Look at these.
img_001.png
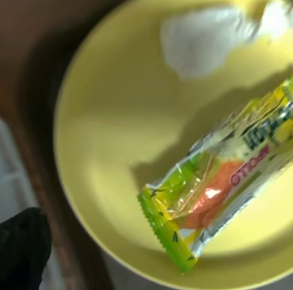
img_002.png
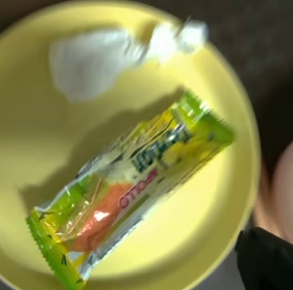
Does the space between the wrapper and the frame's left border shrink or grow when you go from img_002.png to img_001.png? Grow
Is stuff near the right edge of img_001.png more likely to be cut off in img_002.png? No
